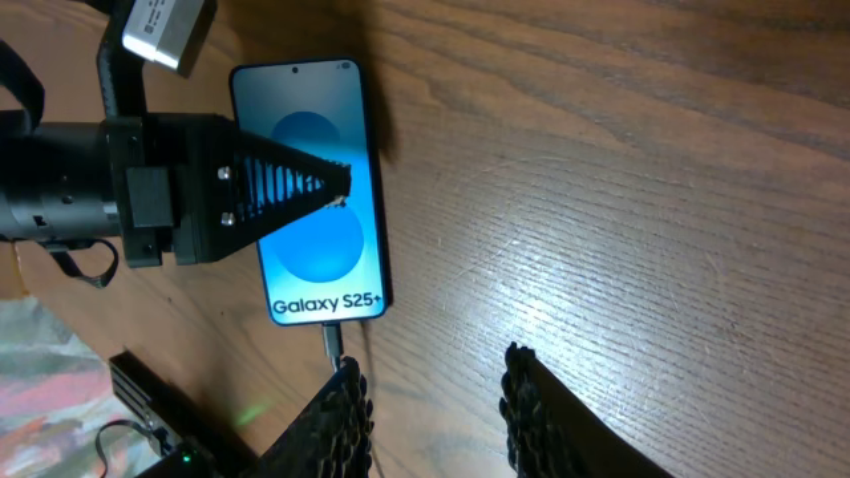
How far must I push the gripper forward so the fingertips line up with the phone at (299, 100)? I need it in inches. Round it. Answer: 7
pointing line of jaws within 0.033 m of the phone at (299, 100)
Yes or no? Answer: no
